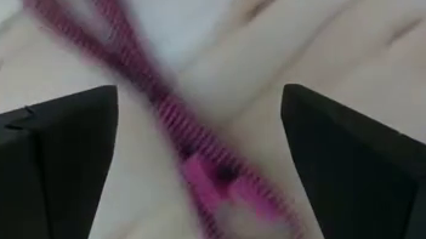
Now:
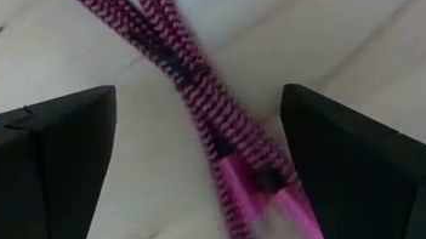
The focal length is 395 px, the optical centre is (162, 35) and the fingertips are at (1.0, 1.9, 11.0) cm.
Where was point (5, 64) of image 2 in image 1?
[0, 96]
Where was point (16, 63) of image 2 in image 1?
[9, 94]
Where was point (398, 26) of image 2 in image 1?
[308, 53]
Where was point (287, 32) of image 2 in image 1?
[224, 60]
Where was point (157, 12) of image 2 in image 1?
[128, 42]
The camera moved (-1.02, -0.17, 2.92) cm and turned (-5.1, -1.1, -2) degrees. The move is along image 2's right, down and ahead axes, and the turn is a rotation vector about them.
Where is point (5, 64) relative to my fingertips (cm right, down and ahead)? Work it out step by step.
Same point in image 1: (0, 96)
Lens distortion: small
Corrected for the turn = (0, 96) rotated by (5.1, 1.1, 2) degrees = (9, 55)
Disparity in y = 55 − 64 = -9 px, too small to triangulate
Depth by eye ≈ 12.2 cm
Right of the camera = (x − centre x) × depth / focal length = (5 − 162) × 12.2 / 395 = -4.8 cm
Down from the camera = (y − centre y) × depth / focal length = (64 − 35) × 12.2 / 395 = 0.9 cm
From the fingertips = (right, down, depth) − fingertips = (-4.8, 0.9, 12.2) − (1.0, 1.9, 11.0) = (-5.8, -1.0, 1.2) cm
Would the fingertips close on that exact spot? no
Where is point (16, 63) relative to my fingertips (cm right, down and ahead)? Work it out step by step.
Same point in image 1: (9, 94)
Lens distortion: small
Corrected for the turn = (9, 94) rotated by (5.1, 1.1, 2) degrees = (18, 53)
Disparity in y = 53 − 63 = -10 px
Pixels from centre = 53 − 35 = 18 px
Depth = (focal length × move down − pixels from centre × move ahead) / disparity = (395 × (-0.17) − 18 × 2.92) / (-10) = (-67.15 − 52.56) / (-10) = -119.71 / (-10) = 12.0 cm
Right of the camera = (x − centre x) × depth / focal length = (16 − 162) × 12.0 / 395 = -4.4 cm
Down from the camera = (y − centre y) × depth / focal length = (63 − 35) × 12.0 / 395 = 0.9 cm
From the fingertips = (right, down, depth) − fingertips = (-4.4, 0.9, 12.0) − (1.0, 1.9, 11.0) = (-5.4, -1.0, 1.0) cm
Would the fingertips close on that exact spot? no
